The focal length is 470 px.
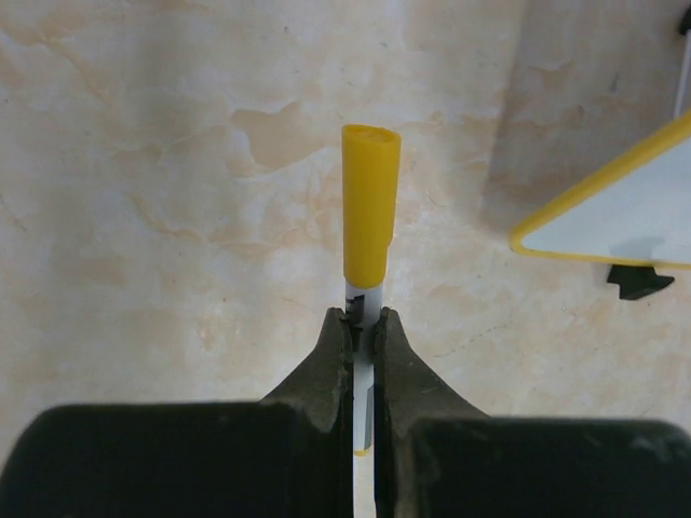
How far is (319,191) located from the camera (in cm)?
22.7

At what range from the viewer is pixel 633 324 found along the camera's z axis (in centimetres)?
30.9

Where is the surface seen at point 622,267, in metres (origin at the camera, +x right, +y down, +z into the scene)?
(0.170, 0.005, 0.276)

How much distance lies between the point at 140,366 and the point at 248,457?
0.222m

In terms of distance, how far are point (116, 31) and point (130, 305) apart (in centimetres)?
11.7

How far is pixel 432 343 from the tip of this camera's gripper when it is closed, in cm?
13.2

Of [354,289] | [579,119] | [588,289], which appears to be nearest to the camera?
[354,289]

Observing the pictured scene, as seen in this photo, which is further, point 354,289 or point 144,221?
point 144,221

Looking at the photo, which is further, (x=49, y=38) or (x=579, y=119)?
(x=579, y=119)

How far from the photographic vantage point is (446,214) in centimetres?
24.8

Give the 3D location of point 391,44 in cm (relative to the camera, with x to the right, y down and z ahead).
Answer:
(2.2, -10.0, 21.5)

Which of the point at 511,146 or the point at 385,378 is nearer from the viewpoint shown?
the point at 385,378

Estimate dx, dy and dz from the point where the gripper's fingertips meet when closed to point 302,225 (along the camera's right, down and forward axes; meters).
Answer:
(-0.028, -0.036, 0.080)

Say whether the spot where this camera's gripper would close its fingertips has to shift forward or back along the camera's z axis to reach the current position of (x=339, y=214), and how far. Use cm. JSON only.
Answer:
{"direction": "forward", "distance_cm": 8.4}

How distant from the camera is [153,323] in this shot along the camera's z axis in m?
0.225

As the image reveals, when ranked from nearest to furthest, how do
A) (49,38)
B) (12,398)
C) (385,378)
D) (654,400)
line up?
1. (385,378)
2. (49,38)
3. (12,398)
4. (654,400)

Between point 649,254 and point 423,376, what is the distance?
0.727ft

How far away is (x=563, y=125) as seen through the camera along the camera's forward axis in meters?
0.250

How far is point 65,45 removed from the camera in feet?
0.607

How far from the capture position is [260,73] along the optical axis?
205 mm

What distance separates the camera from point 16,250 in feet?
0.662

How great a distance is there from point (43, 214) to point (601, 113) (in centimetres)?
28.3

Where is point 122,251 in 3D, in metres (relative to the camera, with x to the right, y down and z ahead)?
(-0.099, -0.003, 0.212)

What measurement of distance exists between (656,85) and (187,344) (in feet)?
0.968

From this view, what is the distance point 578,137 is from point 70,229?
260 mm

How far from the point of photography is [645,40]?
0.813 feet

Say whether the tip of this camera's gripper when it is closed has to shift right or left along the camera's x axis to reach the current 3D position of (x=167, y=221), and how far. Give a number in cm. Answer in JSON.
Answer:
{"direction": "left", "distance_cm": 8.7}
